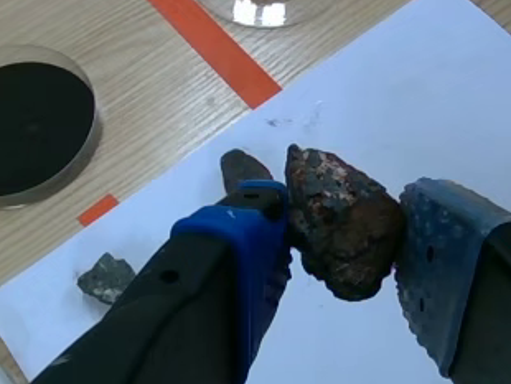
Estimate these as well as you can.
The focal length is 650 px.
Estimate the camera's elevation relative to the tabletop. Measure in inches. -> 11.0
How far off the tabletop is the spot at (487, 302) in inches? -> 6.8
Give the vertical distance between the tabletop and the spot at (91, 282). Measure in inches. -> 0.7
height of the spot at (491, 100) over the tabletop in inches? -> 0.0
